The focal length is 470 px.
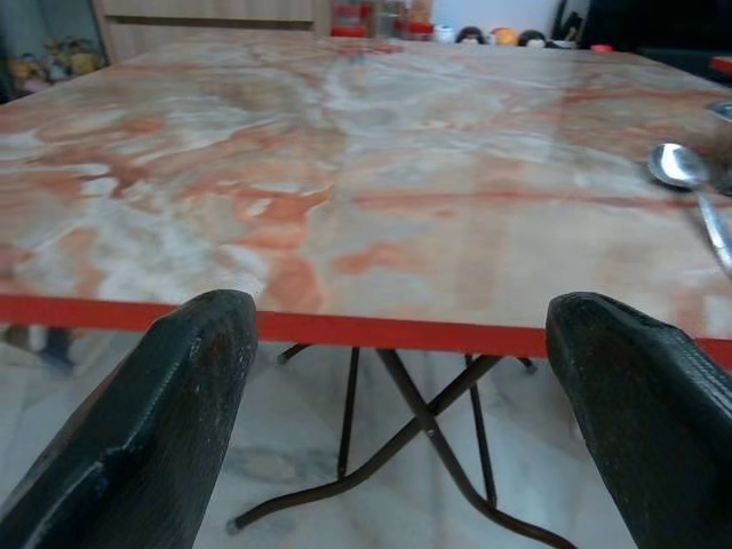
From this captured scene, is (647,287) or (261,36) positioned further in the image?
(261,36)

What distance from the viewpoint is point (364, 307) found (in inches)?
8.70

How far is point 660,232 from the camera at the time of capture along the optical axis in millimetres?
293

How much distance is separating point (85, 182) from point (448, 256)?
0.255 meters

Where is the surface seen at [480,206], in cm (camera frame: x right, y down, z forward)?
(7.7, -4.3, 31.4)

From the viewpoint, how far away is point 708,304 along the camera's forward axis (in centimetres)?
23.2

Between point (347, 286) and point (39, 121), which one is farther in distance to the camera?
point (39, 121)

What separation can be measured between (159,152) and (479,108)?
1.130ft

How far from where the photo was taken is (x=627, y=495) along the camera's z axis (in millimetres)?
74

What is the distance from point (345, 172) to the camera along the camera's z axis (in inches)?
13.95

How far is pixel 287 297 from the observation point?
22.5 centimetres

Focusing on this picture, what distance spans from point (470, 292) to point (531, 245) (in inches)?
2.58

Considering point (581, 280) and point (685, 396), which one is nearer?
point (685, 396)

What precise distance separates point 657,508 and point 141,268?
0.238 metres

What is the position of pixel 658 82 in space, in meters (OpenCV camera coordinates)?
(0.435, -0.279, 0.692)

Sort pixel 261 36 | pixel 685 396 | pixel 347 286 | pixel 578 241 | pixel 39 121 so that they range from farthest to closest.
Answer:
pixel 261 36 > pixel 39 121 > pixel 578 241 > pixel 347 286 > pixel 685 396

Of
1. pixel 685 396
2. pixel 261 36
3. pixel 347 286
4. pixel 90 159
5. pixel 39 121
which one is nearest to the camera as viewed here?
pixel 685 396

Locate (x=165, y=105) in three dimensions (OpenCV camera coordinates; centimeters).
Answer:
(-21.2, -17.2, 48.7)

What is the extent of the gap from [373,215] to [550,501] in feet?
2.822

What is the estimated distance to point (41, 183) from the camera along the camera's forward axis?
0.321 metres

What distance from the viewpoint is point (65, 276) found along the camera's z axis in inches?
9.15

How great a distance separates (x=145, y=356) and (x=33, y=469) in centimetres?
1.9

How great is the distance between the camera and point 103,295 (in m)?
0.221
